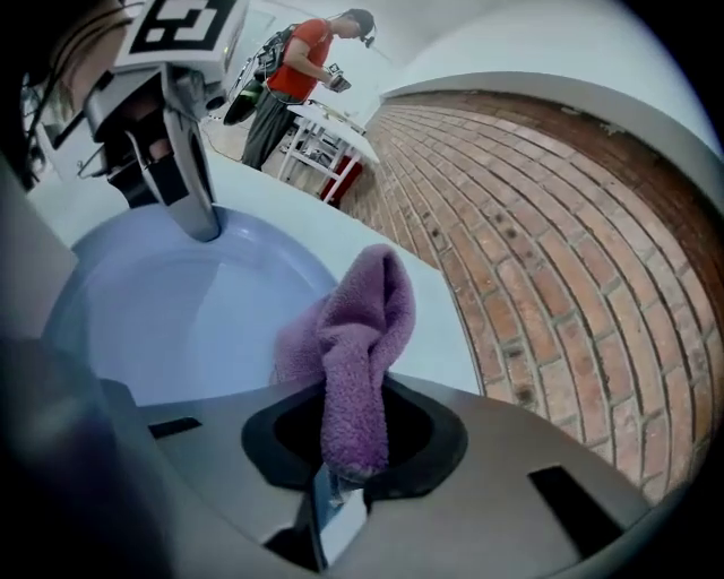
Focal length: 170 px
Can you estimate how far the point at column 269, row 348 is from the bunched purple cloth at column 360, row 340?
The distance is about 79 millimetres.
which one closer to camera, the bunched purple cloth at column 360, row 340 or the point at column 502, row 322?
The bunched purple cloth at column 360, row 340, I think.
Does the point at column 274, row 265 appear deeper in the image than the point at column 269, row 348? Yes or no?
Yes
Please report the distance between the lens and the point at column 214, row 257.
It's roughly 118 millimetres from the lens.
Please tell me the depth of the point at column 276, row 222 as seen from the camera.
191 millimetres.
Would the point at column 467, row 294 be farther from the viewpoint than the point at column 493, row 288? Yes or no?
Yes
